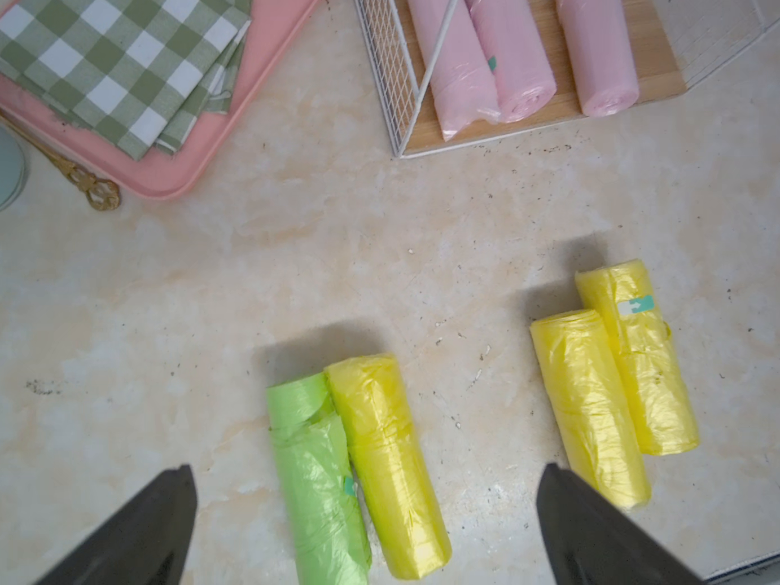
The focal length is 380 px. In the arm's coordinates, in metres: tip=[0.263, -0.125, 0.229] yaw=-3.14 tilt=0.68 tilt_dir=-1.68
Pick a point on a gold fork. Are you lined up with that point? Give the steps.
Gold fork: pixel (7, 114)
Where the gripper would land if it went straight down: (334, 396)
Error right in the picture ≈ -0.272 m
Error up in the picture ≈ 0.210 m
Picture right, in the arm's axes = (cos(yaw), sin(yaw)) = (cos(-3.14), sin(-3.14)) = (-1.000, -0.002)
Picture up, in the arm's axes = (-sin(yaw), cos(yaw)) = (0.002, -1.000)
Move = error right × picture right + error up × picture up = -0.272 × (-1.000, -0.002) + 0.210 × (0.002, -1.000) = (0.272, -0.209) m
Target = tip + move = (0.263, -0.125) + (0.272, -0.209) = (0.535, -0.334) m
Length of the move = √(0.272² + (-0.209)²) = 0.343 m
Lined up (within 0.02 m)? 0.343 ≥ 0.02, so no
